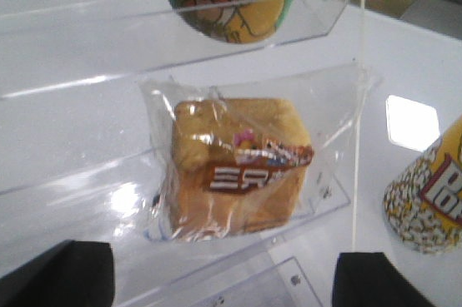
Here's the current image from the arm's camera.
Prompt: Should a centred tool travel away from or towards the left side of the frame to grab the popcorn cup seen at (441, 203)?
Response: away from

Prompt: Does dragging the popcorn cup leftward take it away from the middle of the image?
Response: no

